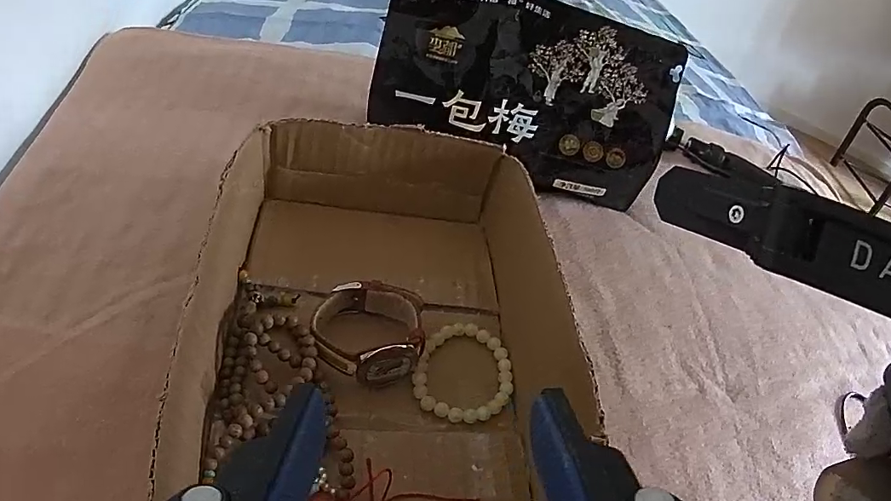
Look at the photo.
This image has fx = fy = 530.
toward the wristwatch, the camera-relative depth direction for the black snack bag at pixel 575,90: closer
The cardboard box at pixel 319,205 is the target; the vertical direction the wristwatch needs to travel in the image is up.
The horizontal direction the black snack bag at pixel 575,90 must move in the image to reach the wristwatch is left.
In the image, the cardboard box at pixel 319,205 is, relative to the black snack bag at pixel 575,90, on the left.
The vertical direction in the picture that takes the wristwatch to the black snack bag at pixel 575,90 is up.
